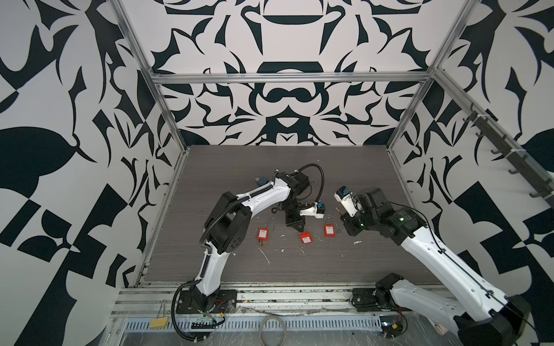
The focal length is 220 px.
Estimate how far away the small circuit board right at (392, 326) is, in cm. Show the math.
Opposite edges: (380, 327), (403, 325)
Actual size ≈ 7.3 cm
Apparent size = √((403 − 380)² + (327 − 325)²) = 23 px
Distance = focal length × actual size ÷ apparent size = 220 × 7.3 ÷ 23 = 69.8 cm
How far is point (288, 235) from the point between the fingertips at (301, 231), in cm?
8.1
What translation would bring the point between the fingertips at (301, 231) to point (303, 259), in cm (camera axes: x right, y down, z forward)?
0.8, 11.0, -0.5
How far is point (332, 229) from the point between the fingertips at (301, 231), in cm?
14.4
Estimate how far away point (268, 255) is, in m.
0.865
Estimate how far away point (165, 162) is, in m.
1.129
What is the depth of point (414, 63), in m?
0.936
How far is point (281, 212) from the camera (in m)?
0.795
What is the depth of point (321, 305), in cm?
75.0
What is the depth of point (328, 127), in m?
1.206
